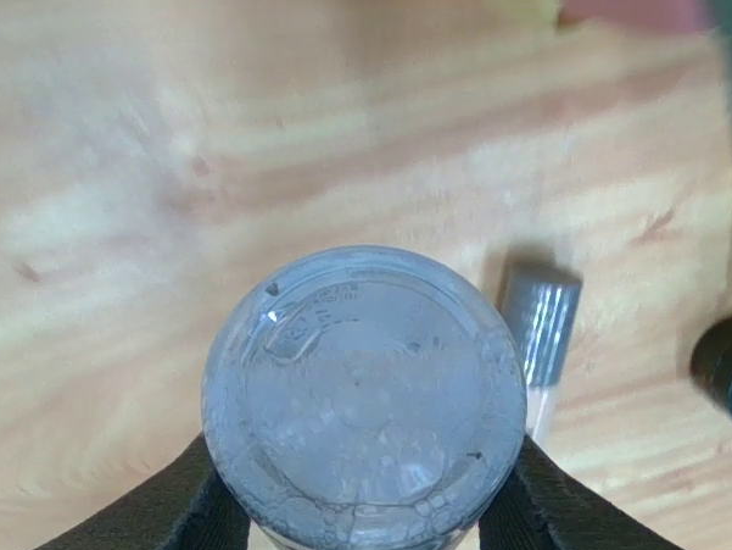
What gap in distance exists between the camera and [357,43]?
297 millimetres

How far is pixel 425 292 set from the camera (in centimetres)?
10.7

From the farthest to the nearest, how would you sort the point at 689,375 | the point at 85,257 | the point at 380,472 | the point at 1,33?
1. the point at 689,375
2. the point at 85,257
3. the point at 1,33
4. the point at 380,472

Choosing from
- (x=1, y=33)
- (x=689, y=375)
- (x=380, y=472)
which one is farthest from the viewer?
(x=689, y=375)

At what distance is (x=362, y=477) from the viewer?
0.319 feet

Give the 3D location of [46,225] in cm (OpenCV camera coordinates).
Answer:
(-12.0, -1.9, 30.1)

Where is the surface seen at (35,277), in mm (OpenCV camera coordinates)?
(-128, 1, 307)

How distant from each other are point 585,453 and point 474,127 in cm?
17.2

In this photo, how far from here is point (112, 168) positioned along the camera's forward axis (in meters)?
0.298

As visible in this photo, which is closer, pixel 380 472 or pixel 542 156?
pixel 380 472

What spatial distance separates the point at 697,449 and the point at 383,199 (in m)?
0.214

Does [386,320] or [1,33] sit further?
[1,33]

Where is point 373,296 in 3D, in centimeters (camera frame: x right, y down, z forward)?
(0.1, 0.3, 10.6)

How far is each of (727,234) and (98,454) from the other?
11.59 inches

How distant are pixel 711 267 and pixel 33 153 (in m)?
0.289

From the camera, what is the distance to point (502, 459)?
0.100m

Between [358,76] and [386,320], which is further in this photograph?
[358,76]

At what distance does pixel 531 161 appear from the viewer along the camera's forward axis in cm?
32.5

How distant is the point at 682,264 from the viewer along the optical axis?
13.96 inches

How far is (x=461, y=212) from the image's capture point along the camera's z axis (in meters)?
0.328

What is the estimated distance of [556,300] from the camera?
324mm

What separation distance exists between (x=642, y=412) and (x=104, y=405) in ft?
0.820

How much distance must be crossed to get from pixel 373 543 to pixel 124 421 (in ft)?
0.898
